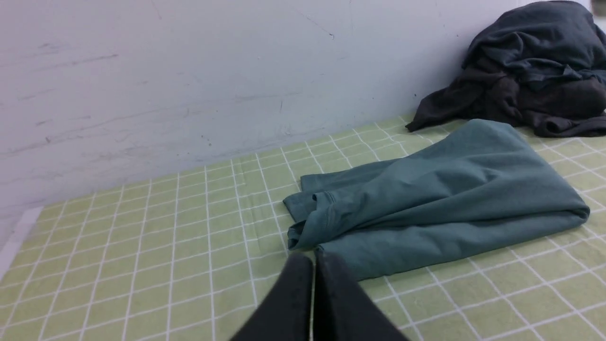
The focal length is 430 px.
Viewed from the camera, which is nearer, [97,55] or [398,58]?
[97,55]

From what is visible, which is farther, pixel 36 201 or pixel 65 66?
pixel 36 201

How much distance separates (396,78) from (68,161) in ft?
1.996

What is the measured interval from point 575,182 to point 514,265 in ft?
0.653

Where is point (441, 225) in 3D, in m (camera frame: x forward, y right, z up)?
(0.503, 0.160, -0.059)

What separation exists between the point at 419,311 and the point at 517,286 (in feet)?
0.342

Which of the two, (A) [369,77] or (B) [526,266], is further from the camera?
(A) [369,77]

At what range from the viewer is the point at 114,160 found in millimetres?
753

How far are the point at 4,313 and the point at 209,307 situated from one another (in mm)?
264

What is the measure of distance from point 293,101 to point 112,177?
35.3 cm

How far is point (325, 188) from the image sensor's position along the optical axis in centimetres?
64.3

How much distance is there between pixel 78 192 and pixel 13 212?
11.3 centimetres

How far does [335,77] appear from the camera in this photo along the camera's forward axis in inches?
31.15

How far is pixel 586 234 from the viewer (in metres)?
0.487

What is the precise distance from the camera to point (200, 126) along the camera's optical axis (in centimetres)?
76.5

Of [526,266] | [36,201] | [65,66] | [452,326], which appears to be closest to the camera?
[452,326]

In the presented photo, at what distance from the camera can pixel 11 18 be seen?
60.0 cm

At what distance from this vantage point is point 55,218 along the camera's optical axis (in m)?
0.708

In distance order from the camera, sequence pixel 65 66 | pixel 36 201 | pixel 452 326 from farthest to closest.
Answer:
pixel 36 201, pixel 65 66, pixel 452 326

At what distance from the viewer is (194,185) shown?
0.731 meters

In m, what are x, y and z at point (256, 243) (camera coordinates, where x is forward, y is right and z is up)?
(0.566, -0.064, -0.089)

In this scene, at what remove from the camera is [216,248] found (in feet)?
1.867

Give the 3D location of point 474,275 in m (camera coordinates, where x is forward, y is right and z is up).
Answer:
(0.459, 0.181, -0.107)
